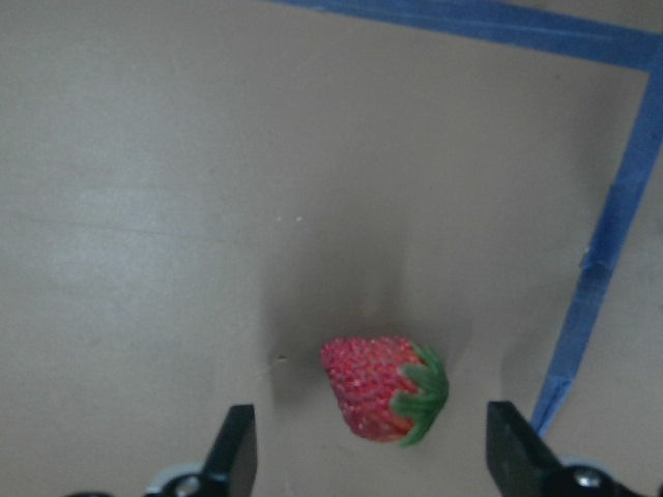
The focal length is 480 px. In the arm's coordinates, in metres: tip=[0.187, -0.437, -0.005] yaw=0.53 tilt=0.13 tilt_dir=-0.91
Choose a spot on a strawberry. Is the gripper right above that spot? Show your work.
Strawberry: pixel (390, 385)
Going straight down, the gripper lands at: (368, 416)
Error right in the image ≈ 0.004 m
Error up in the image ≈ 0.027 m
Image right, in the arm's axes = (cos(yaw), sin(yaw)) = (cos(0.53), sin(0.53)) = (0.863, 0.506)
Image up, in the arm's axes = (-sin(yaw), cos(yaw)) = (-0.506, 0.863)
Move = error right × image right + error up × image up = 0.004 × (0.863, 0.506) + 0.027 × (-0.506, 0.863) = (-0.010, 0.025) m
Goal = tip + move = (0.187, -0.437) + (-0.010, 0.025) = (0.177, -0.412) m
Distance to move = √((-0.010)² + 0.025²) = 0.027 m
Lined up (within 0.02 m)? 0.027 ≥ 0.02, so no
